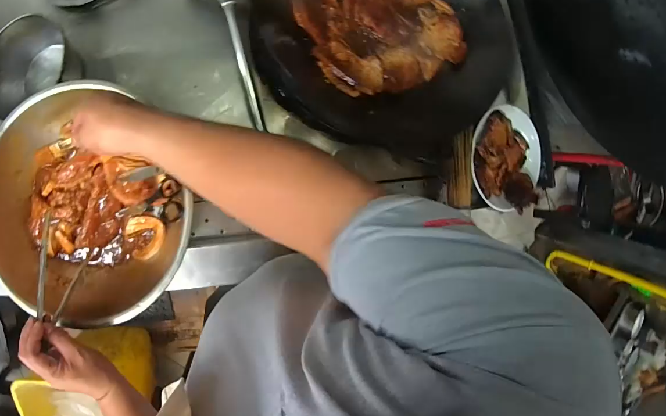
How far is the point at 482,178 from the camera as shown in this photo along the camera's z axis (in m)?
0.702

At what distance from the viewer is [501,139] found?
0.704m

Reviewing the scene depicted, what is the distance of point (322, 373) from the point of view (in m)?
0.221

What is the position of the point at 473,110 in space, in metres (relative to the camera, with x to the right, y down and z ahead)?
(0.292, -0.188, 0.664)

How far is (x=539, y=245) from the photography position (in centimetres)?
166.6

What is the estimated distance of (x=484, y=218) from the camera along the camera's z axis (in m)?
1.045

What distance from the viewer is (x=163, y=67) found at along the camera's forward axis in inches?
21.45

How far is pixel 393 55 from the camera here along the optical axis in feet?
1.851

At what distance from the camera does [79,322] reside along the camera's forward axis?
1.265 ft

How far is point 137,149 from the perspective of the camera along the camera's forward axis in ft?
0.971

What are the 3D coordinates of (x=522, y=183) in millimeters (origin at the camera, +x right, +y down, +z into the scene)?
(439, -51, 730)

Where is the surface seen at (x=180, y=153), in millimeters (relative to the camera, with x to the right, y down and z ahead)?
(-137, -50, 302)
